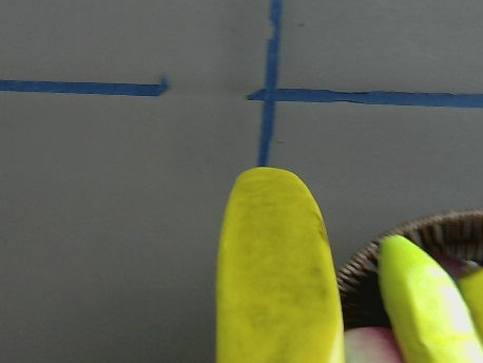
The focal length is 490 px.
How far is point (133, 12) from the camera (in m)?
0.420
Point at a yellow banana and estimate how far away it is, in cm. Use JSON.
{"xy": [281, 354], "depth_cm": 12.1}
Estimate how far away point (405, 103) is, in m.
0.355
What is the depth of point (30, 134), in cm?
42.8
